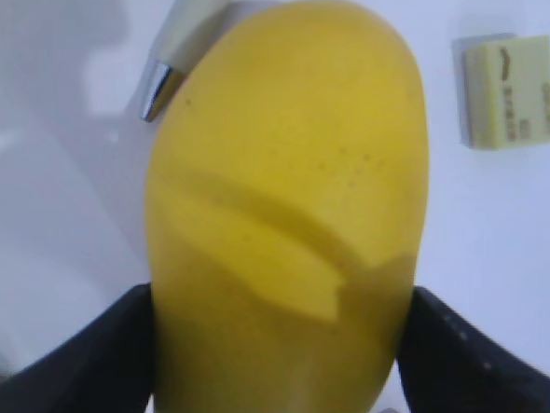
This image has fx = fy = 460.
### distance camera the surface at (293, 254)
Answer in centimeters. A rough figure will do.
Around 8 centimeters

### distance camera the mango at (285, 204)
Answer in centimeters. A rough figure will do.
Around 8 centimeters

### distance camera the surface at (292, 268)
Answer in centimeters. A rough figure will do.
Around 8 centimeters

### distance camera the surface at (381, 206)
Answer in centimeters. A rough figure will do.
Around 9 centimeters

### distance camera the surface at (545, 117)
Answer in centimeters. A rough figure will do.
Around 14 centimeters

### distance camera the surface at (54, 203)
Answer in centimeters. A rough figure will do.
Around 13 centimeters

